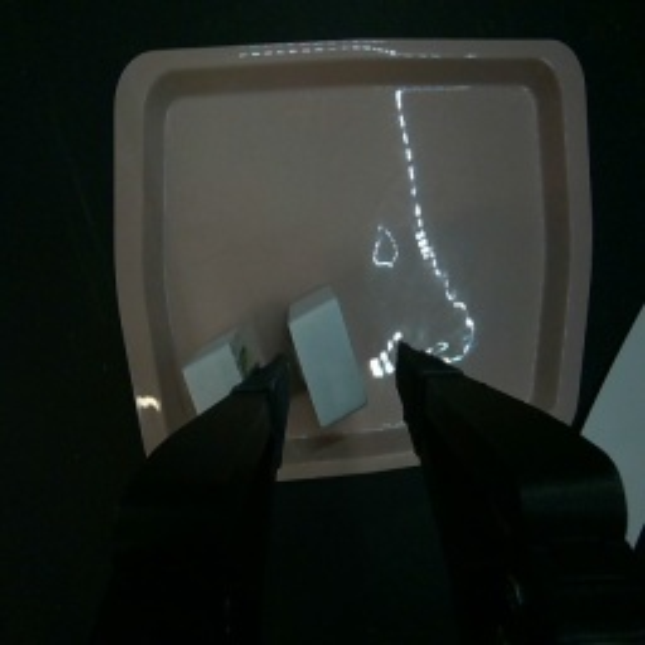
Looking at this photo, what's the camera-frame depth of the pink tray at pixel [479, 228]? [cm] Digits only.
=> 20.9
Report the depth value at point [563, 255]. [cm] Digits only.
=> 20.9
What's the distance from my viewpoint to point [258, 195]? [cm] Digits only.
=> 19.5
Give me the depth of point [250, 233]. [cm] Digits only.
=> 19.5
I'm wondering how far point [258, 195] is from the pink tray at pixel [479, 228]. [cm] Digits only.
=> 11.6
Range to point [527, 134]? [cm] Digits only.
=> 20.9
